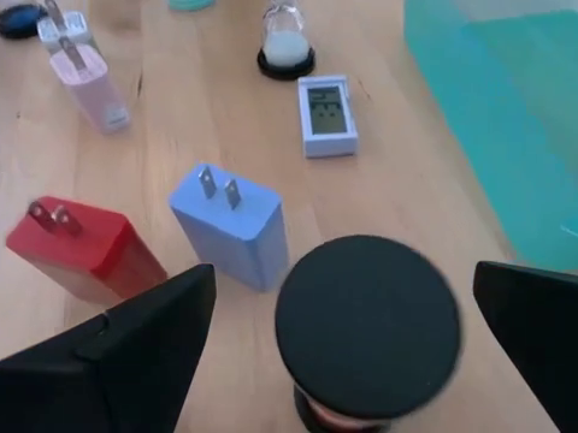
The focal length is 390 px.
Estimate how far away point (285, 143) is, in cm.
26.5
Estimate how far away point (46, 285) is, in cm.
20.9
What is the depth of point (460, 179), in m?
0.25
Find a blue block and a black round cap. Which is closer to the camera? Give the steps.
Blue block: pixel (230, 225), depth ≈ 16.5 cm
Black round cap: pixel (367, 315), depth ≈ 9.2 cm
Depths: 9.2 < 16.5
Closer to the camera: black round cap
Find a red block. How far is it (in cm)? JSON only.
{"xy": [82, 245], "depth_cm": 16.0}
